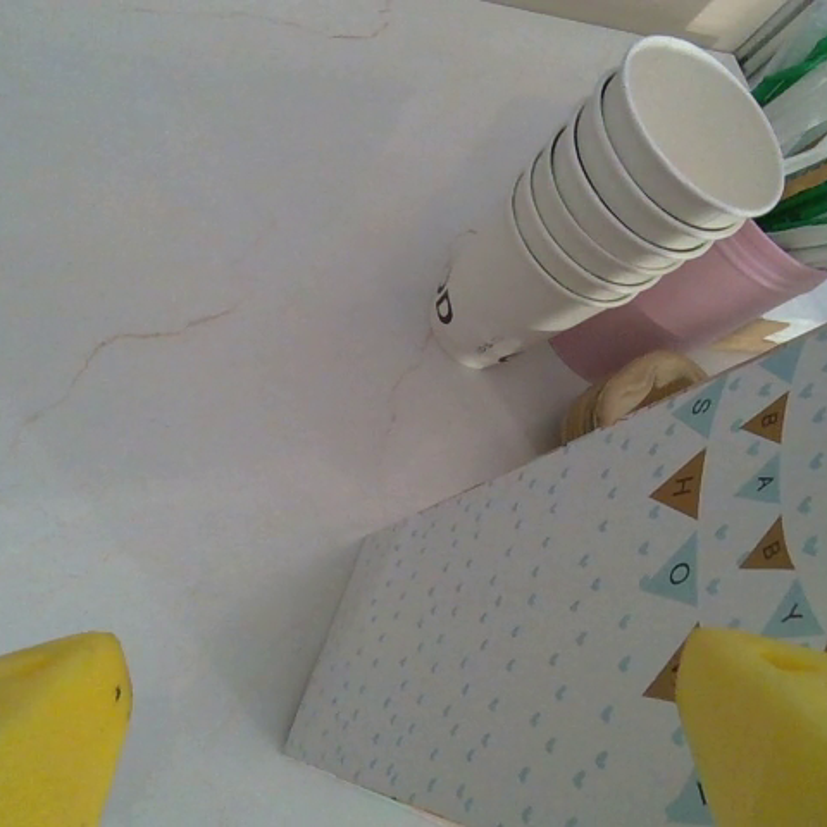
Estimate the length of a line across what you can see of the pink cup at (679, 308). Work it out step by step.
Physical size ≈ 15.0 cm
Edges: (570, 367), (784, 253)
Size in the image = √((784 − 570)² + (367 − 253)²) = 242 px
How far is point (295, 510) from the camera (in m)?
0.34
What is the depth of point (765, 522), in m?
0.13
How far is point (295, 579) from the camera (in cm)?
33.1
